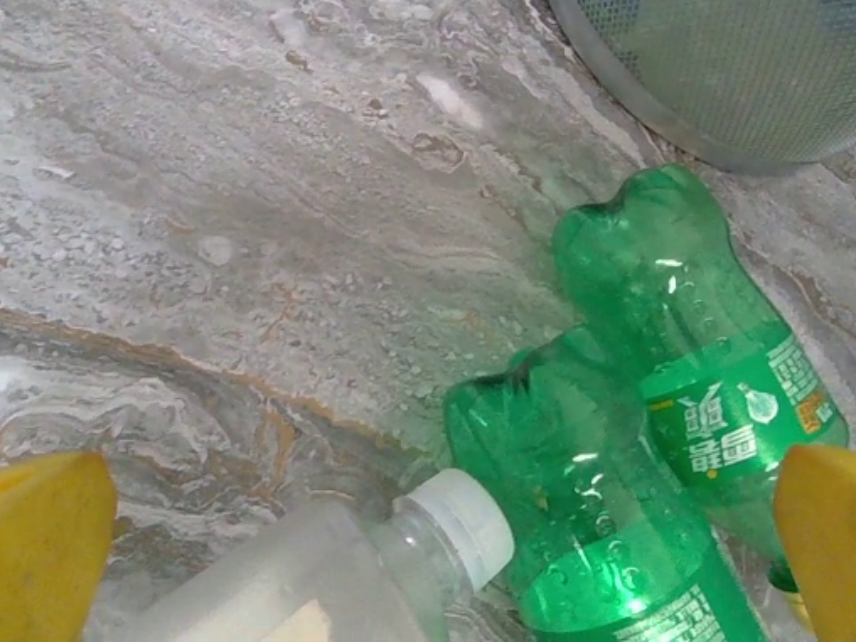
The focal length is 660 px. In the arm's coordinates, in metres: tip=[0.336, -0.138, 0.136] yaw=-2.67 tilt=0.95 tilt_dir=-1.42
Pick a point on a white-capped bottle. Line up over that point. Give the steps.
White-capped bottle: at (290, 592)
Spot straight below the gripper: (321, 509)
Gap right in the picture ≈ -0.006 m
Gap up in the picture ≈ -0.017 m
Picture right, in the arm's axes = (cos(yaw), sin(yaw)) = (cos(-2.67), sin(-2.67)) = (-0.891, -0.454)
Picture up, in the arm's axes = (-sin(yaw), cos(yaw)) = (0.454, -0.891)
Move = gap right × picture right + gap up × picture up = -0.006 × (-0.891, -0.454) + (-0.017) × (0.454, -0.891) = (-0.002, 0.018) m
New position = tip + move = (0.336, -0.138) + (-0.002, 0.018) = (0.334, -0.120) m
Length of the move = √((-0.002)² + 0.018²) = 0.018 m
Lined up already (within 0.02 m)? 0.018 < 0.02, so yes
